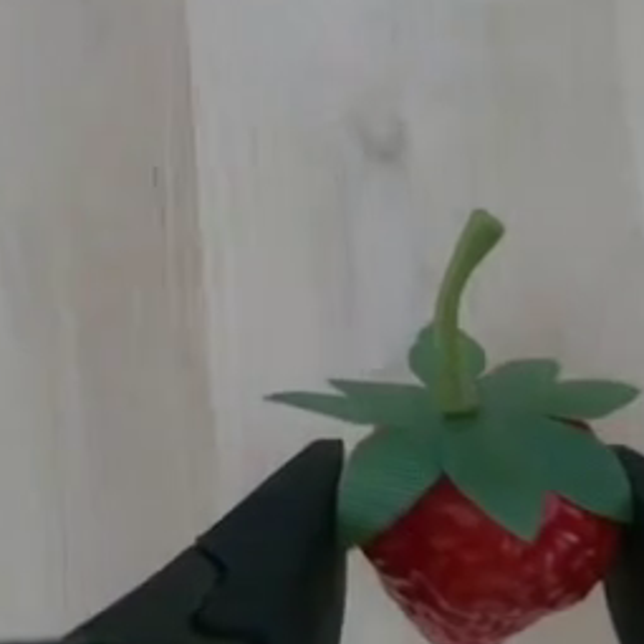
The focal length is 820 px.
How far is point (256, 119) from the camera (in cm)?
17.8
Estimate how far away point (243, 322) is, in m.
0.175
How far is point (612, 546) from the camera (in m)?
0.094
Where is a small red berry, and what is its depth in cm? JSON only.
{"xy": [481, 564], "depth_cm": 9.2}
